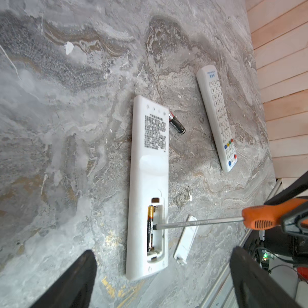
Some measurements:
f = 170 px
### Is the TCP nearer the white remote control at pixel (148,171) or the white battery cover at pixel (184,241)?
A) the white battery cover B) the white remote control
B

